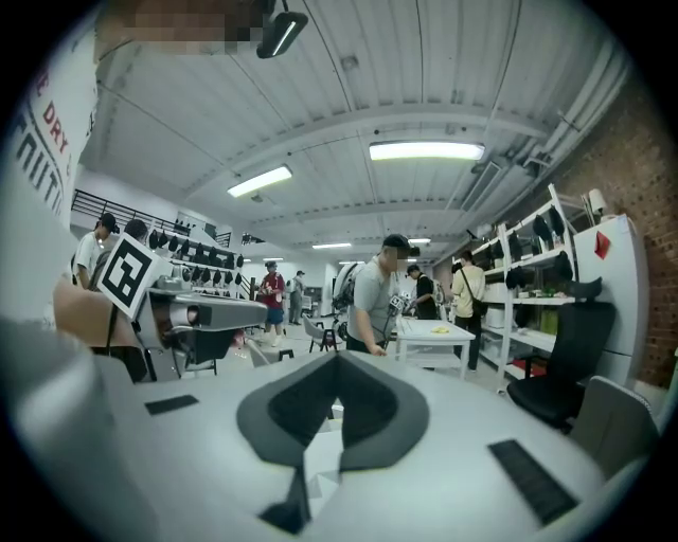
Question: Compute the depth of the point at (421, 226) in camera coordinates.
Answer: about 3.81 m

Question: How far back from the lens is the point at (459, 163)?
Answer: about 1.70 m

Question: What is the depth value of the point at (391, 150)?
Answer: about 1.34 m

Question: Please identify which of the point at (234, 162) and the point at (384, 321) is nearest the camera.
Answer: the point at (384, 321)

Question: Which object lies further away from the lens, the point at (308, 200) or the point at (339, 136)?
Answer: the point at (308, 200)

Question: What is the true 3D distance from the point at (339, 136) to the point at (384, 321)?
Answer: about 2.06 m

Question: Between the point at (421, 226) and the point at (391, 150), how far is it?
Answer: about 2.92 m

